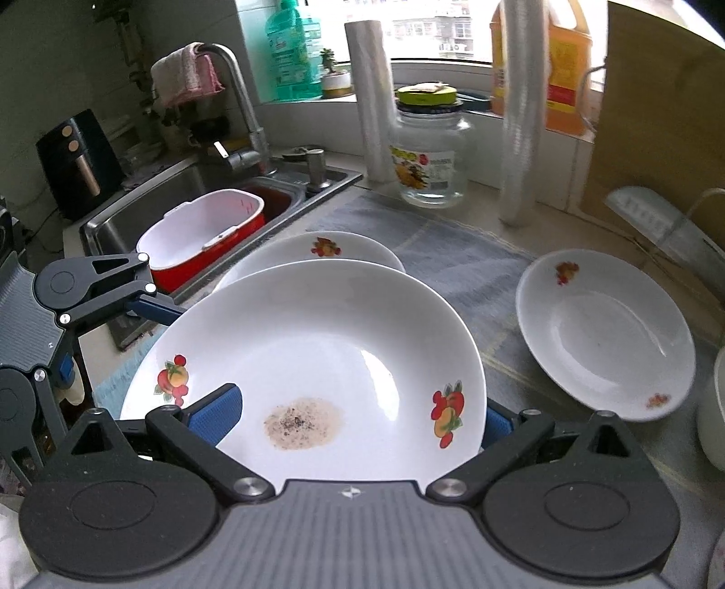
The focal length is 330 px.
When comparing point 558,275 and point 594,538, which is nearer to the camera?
point 594,538

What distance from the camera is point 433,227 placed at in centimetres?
37.7

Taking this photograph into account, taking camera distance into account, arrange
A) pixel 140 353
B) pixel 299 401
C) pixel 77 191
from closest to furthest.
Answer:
pixel 299 401, pixel 140 353, pixel 77 191

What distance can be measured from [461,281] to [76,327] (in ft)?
1.014

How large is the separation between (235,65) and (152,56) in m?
0.810

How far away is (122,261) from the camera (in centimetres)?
18.9

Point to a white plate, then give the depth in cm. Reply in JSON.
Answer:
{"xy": [317, 344], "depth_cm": 18.0}

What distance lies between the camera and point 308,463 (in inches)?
5.55

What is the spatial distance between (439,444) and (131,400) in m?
0.144

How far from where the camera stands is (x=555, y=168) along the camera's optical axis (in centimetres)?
35.1

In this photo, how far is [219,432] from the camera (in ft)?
0.365

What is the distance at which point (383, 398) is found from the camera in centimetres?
15.2

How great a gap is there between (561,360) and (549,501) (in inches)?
9.13

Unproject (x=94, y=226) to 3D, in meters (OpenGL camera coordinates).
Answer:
(-0.676, 0.223, -0.680)

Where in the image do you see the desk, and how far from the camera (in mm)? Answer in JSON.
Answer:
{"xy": [483, 205], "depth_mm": 407}

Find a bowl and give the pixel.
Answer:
(716, 407)

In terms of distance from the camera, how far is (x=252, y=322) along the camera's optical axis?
0.188 meters

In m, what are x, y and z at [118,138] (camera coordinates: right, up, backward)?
(-0.907, 0.669, -0.957)

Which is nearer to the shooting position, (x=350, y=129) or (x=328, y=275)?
(x=328, y=275)

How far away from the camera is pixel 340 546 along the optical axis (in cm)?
4.1
